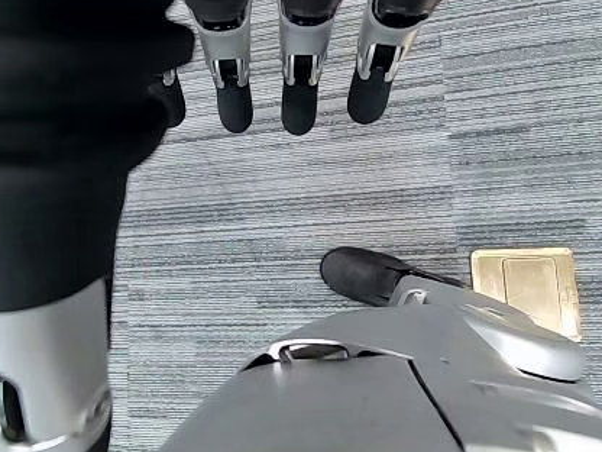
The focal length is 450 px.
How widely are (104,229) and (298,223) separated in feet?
1.711

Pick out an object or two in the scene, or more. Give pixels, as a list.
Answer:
- brass floor plate (524, 284)

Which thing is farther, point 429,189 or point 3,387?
point 429,189

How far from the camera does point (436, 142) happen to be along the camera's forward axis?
58.7cm

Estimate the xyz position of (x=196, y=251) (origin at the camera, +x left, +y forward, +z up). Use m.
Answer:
(0.143, 0.611, -0.034)

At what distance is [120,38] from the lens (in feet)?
0.170

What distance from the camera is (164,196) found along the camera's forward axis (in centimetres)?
62.7

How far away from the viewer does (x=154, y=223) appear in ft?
2.057

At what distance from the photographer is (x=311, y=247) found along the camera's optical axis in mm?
585

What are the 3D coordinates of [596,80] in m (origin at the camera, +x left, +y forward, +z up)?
(-0.346, 0.581, 0.171)

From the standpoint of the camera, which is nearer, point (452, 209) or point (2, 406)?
point (2, 406)

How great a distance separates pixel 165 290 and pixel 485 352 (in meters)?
0.487

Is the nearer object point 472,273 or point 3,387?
point 3,387

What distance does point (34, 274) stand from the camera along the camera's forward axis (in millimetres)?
62

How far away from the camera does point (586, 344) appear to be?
1.837 ft

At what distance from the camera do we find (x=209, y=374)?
59.2 cm

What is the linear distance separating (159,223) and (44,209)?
1.933 ft

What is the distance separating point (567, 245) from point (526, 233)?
4.6cm
